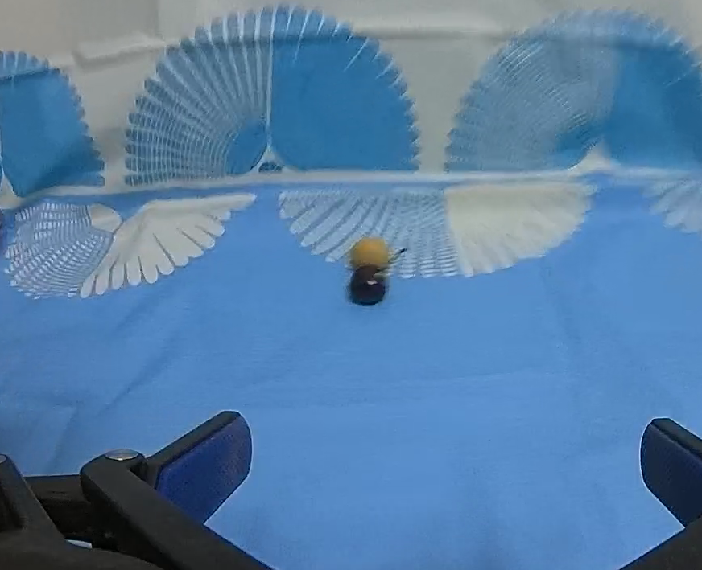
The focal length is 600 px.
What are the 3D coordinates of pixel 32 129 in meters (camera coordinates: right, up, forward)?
(-0.325, 0.151, 0.532)

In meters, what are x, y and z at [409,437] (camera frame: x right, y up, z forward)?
(0.030, -0.081, 0.313)

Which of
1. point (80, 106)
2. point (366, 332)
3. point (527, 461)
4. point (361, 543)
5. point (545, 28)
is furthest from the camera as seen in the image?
point (80, 106)

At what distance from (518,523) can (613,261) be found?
22.8 cm

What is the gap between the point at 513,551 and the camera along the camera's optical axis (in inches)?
9.84

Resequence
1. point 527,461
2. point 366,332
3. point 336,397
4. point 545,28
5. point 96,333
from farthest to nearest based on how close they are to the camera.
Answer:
1. point 545,28
2. point 96,333
3. point 366,332
4. point 336,397
5. point 527,461

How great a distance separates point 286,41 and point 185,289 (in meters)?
0.23

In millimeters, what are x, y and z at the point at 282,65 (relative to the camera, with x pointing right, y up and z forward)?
(-64, 189, 498)

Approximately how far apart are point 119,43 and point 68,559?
0.53 meters

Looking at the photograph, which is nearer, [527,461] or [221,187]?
[527,461]

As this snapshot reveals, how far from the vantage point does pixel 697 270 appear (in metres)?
0.39

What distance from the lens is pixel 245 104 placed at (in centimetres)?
51.4

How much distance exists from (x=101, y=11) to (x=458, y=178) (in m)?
0.37

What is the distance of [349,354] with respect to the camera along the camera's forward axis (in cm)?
37.1

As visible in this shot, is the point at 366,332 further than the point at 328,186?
No

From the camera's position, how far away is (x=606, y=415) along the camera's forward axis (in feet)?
0.99

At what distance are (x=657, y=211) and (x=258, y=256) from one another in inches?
12.91

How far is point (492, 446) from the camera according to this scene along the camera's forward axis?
301mm

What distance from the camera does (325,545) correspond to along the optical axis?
26.8 centimetres

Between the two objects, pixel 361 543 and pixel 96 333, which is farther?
pixel 96 333

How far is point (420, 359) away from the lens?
359 millimetres

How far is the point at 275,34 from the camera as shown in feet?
1.60
